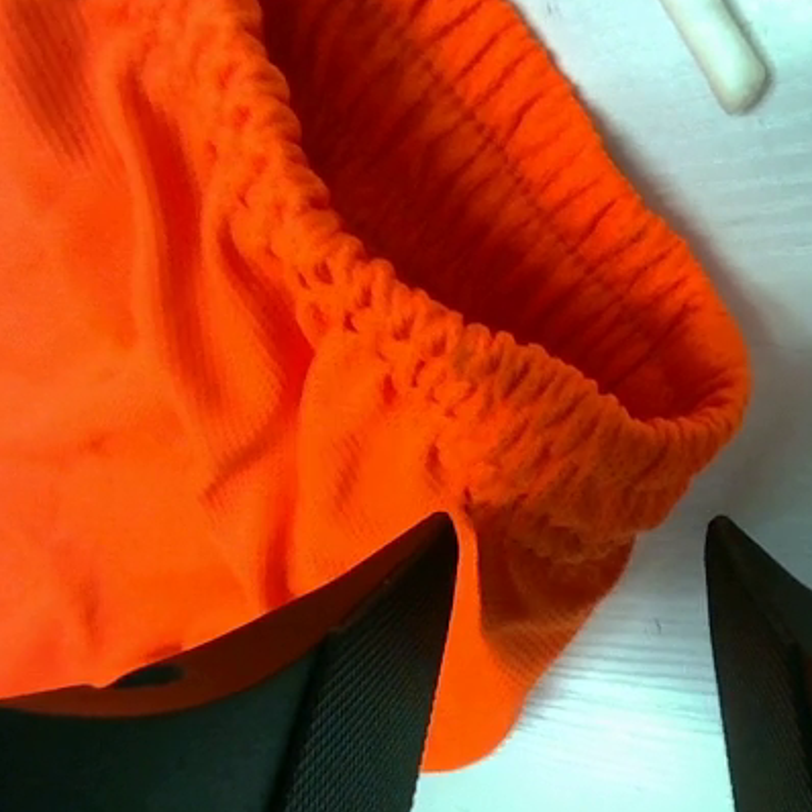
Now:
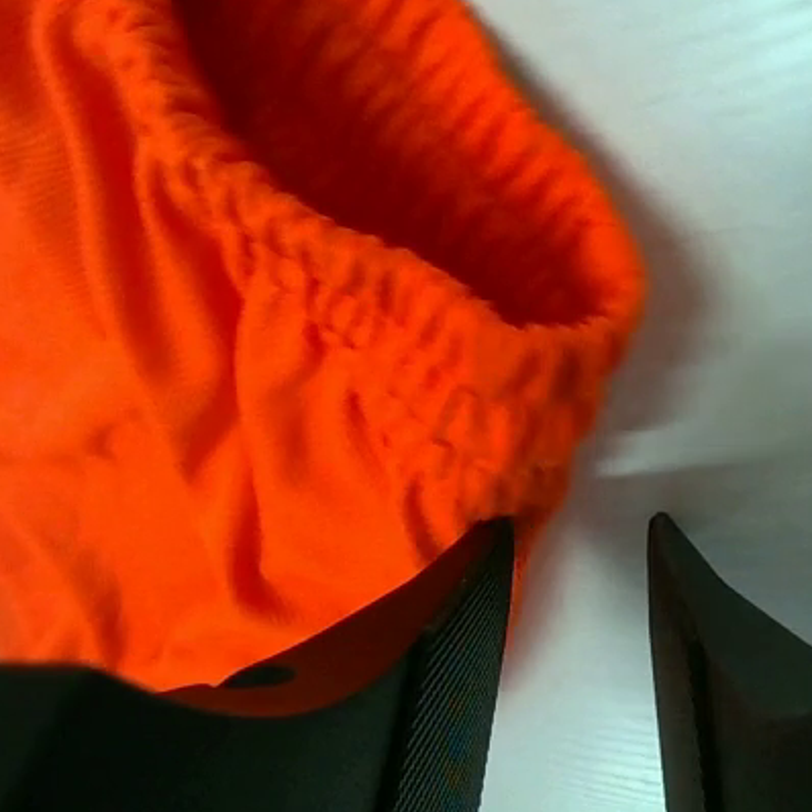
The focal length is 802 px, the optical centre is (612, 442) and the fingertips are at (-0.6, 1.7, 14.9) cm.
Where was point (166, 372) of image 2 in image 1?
[206, 399]
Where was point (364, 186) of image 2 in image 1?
[450, 251]
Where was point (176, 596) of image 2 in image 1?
[188, 602]
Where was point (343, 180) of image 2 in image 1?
[428, 244]
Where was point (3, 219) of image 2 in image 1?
[25, 234]
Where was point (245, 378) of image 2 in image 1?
[308, 421]
